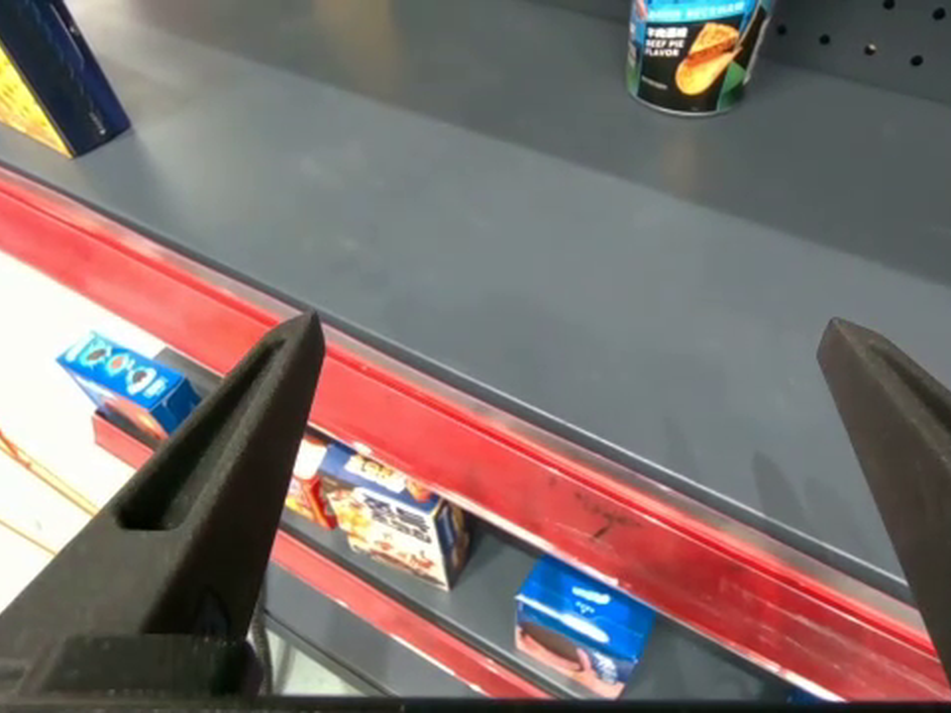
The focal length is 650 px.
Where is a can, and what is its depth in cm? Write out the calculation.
Position in the image: (694, 36)
Edge pixels: (629, 57), (755, 57)
Apparent span = 755 - 629 = 126 px
True span ≈ 7.3 cm
Distance from the camera = focal length × true span / apparent span = 650 × 7.3 / 126 = 37.7 cm
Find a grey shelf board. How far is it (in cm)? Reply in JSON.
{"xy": [395, 155], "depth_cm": 34.5}
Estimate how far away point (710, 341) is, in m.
0.28
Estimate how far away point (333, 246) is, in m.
0.31
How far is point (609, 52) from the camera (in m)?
0.40
